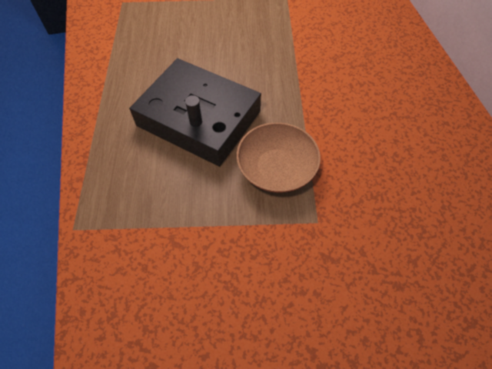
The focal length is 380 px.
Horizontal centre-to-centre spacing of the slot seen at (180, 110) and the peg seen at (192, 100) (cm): 3.9cm
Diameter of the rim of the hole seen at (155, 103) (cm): 2.4cm
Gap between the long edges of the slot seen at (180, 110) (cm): 1.2cm
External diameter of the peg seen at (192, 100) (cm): 2.2cm
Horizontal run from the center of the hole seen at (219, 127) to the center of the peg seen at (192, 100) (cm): 4.1cm
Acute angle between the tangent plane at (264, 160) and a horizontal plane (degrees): 1°
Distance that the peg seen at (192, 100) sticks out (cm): 5.1cm
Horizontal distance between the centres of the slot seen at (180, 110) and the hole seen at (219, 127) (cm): 7.8cm
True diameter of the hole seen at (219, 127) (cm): 2.3cm
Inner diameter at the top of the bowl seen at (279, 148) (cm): 13.0cm
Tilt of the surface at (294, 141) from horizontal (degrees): 39°
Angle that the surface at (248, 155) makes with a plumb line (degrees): 54°
